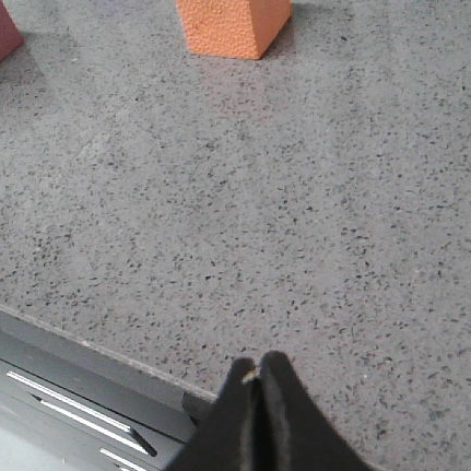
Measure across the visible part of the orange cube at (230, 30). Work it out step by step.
Actual size ≈ 7.3 cm
Endpoints: (183, 30), (281, 30)
Apparent size = 281 − 183 = 98 px
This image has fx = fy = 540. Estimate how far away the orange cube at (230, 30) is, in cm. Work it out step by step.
Distance = focal length × actual size / apparent size = 540 × 7.3 / 98 = 40.2 cm
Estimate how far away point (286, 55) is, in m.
0.387
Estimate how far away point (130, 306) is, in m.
0.269
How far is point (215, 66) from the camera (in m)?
0.394
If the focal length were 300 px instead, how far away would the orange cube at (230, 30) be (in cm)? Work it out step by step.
Distance = focal length × actual size / apparent size = 300 × 7.3 / 98 = 22.3 cm
